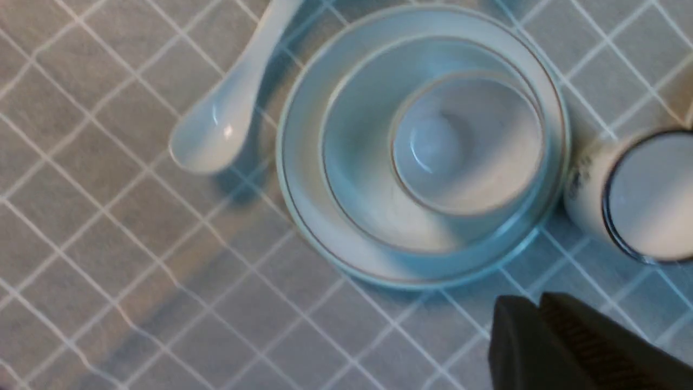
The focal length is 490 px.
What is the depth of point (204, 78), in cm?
30.6
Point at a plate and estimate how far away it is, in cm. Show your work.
Position in the image: (393, 268)
Edge pixels: (277, 147), (569, 147)
Span in pixels = 569 - 277 = 292 px
Actual span ≈ 18.4 cm
Depth = focal length · actual span / span in pixels = 490 · 18.4 / 292 = 30.9 cm
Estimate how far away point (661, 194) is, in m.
0.272
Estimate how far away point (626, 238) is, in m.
0.260
